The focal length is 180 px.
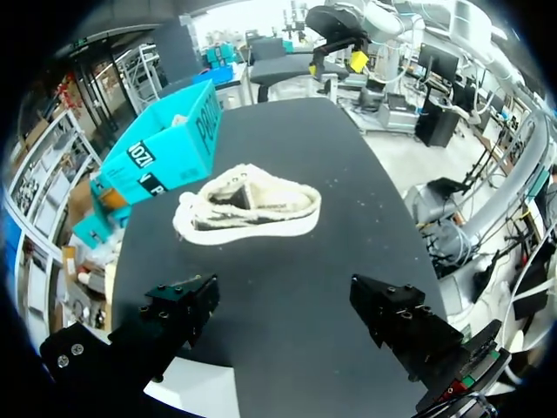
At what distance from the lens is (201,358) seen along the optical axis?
0.664ft

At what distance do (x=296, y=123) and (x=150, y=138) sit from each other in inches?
15.99

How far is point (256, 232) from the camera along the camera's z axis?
0.313 m

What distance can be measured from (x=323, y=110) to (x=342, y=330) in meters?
0.635

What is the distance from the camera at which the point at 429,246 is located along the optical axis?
0.793 meters

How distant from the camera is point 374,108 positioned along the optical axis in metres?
1.825

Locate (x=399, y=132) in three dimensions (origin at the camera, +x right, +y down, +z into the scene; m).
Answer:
(1.322, -0.935, 1.666)

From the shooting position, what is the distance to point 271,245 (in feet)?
1.002

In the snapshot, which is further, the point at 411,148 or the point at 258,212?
the point at 411,148

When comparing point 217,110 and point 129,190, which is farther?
point 217,110

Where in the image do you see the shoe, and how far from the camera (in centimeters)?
[248,206], 25.9 centimeters

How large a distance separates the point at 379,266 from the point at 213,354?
0.301 metres

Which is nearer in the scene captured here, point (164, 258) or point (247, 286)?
point (247, 286)

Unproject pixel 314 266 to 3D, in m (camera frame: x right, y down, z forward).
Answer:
(0.048, 0.082, 0.277)

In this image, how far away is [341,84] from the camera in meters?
2.433

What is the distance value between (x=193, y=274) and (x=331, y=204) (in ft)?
0.929

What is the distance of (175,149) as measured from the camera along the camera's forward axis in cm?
32.2

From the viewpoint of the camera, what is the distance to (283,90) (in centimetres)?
254.6
